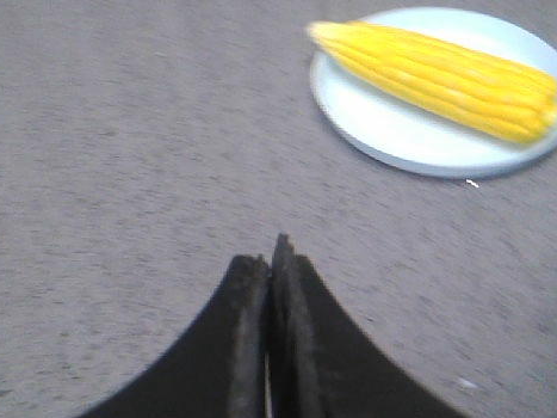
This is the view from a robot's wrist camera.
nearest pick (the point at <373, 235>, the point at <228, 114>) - the point at <373, 235>
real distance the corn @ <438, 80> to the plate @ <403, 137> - 0.045 meters
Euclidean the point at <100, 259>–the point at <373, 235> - 0.165 meters
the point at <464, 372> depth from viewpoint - 0.297 meters
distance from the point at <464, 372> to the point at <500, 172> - 0.139 meters
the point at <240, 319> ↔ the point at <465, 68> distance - 0.333 meters
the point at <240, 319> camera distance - 0.094 meters
